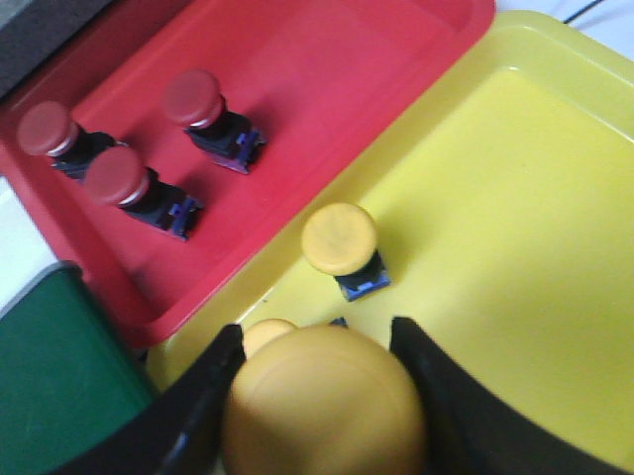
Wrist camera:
width across the yellow button at column 340, row 233: 38 mm
the red button at column 192, row 99 physical width: 36 mm
more distant: the red button at column 192, row 99 or the red tray at column 322, row 73: the red tray
further back: the yellow button at column 340, row 233 or the yellow tray at column 496, row 188: the yellow tray
